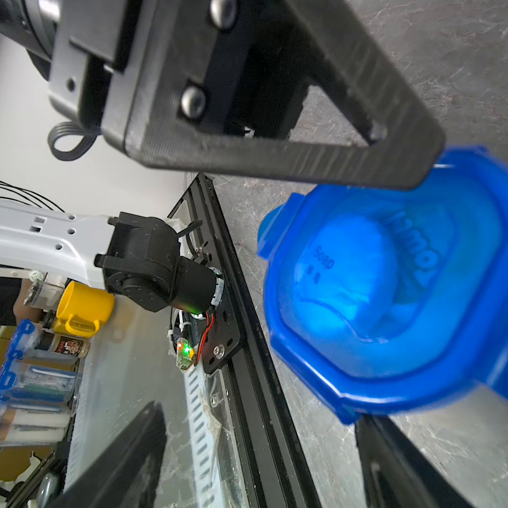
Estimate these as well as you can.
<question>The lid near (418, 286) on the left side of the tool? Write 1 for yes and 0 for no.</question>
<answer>0</answer>
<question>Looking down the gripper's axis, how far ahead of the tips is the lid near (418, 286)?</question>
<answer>0.007 metres</answer>
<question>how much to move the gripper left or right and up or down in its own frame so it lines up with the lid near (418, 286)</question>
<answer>right 0.045 metres, up 0.043 metres</answer>
